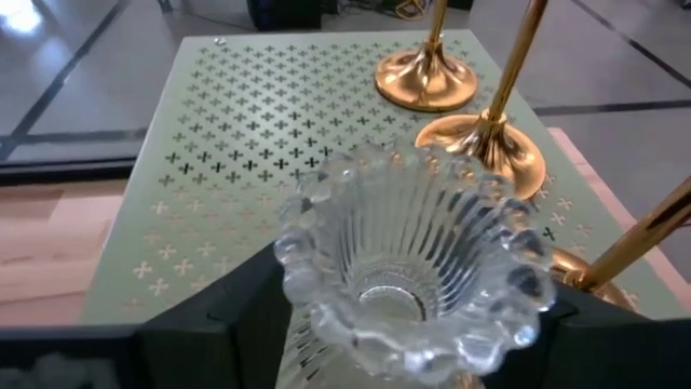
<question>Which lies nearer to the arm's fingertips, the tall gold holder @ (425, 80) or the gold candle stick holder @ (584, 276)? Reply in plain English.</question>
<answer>Between the tall gold holder @ (425, 80) and the gold candle stick holder @ (584, 276), the closer to the fingers is the gold candle stick holder.</answer>
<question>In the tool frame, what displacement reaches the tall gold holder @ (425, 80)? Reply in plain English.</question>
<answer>In the gripper frame, the offset from the fingertips to the tall gold holder @ (425, 80) is 41 mm right, 44 mm up and 137 mm forward.</answer>
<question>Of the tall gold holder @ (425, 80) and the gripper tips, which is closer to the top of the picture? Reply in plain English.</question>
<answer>The tall gold holder @ (425, 80) is nearer the top of the picture than the gripper tips.</answer>
